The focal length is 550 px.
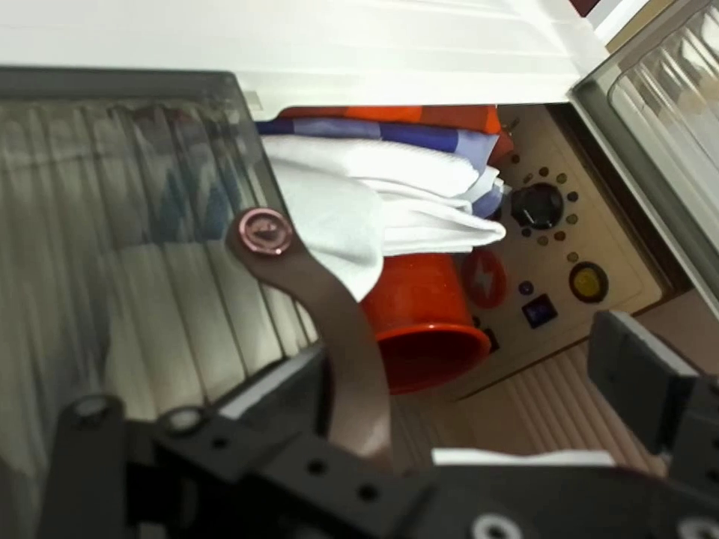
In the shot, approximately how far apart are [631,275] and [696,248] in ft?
0.11

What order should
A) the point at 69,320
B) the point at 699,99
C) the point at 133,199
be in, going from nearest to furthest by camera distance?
the point at 69,320
the point at 133,199
the point at 699,99

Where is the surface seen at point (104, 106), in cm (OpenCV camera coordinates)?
(-8.1, -5.1, 17.2)

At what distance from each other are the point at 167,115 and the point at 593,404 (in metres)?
0.31

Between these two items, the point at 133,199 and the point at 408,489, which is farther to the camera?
the point at 133,199

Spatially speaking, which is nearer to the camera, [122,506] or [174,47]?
[122,506]

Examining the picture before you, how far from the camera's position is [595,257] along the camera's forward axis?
0.982ft

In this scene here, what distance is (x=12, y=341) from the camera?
13.9cm

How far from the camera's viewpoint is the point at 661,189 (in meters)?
0.27

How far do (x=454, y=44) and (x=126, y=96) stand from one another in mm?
152

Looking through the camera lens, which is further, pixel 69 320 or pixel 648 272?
pixel 648 272

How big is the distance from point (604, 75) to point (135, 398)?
0.850ft

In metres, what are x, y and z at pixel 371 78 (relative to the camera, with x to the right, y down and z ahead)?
(0.005, -0.077, 0.223)

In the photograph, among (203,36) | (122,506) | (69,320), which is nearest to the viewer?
(122,506)

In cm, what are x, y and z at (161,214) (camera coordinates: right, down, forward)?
(-6.1, -1.7, 16.8)

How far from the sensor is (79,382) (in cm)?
14.1

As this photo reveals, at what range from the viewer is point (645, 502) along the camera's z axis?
87 mm

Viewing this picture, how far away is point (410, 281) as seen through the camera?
282 millimetres

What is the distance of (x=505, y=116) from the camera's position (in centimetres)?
31.7

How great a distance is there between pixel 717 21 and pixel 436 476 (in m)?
0.25

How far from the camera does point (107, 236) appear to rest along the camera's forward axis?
0.525 feet

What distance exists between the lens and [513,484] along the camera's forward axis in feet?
0.29

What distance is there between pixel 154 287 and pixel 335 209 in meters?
0.08
